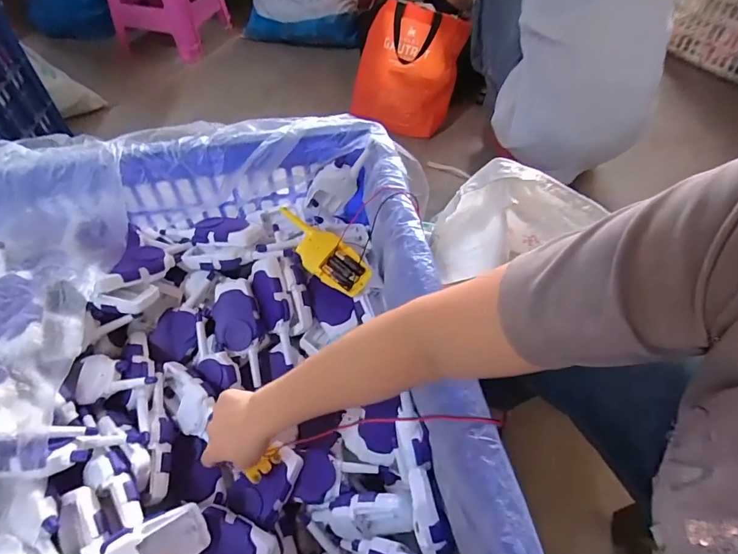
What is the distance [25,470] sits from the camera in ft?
1.454

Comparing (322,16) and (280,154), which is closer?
(280,154)

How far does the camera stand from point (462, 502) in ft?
1.190

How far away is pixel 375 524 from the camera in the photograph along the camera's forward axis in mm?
539

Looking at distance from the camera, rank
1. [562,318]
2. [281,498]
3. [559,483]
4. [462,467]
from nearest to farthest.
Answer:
1. [562,318]
2. [462,467]
3. [281,498]
4. [559,483]

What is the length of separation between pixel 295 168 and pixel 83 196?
1.030 feet

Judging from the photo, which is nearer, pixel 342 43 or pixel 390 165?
pixel 390 165

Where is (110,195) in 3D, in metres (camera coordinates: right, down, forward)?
(-0.383, -0.121, 0.617)

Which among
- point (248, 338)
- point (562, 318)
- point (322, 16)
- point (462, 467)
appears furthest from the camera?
point (322, 16)

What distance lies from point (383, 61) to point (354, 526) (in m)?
1.101

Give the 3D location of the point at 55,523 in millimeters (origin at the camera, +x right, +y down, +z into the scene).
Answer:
(-333, 261, 441)

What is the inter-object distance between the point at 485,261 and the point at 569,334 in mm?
228

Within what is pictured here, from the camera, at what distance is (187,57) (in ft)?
5.551

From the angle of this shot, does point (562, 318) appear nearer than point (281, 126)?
Yes

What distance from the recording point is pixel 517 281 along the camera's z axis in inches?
10.89

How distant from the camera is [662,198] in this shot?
8.82 inches

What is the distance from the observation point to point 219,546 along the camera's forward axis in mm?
478

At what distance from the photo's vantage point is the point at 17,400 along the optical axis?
477 millimetres

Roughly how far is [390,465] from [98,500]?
1.125ft

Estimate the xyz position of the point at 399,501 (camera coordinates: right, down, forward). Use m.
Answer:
(0.035, 0.262, 0.507)

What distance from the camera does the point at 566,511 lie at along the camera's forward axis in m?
0.725

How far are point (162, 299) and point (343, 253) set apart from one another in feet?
0.923

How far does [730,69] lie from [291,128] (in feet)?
5.911
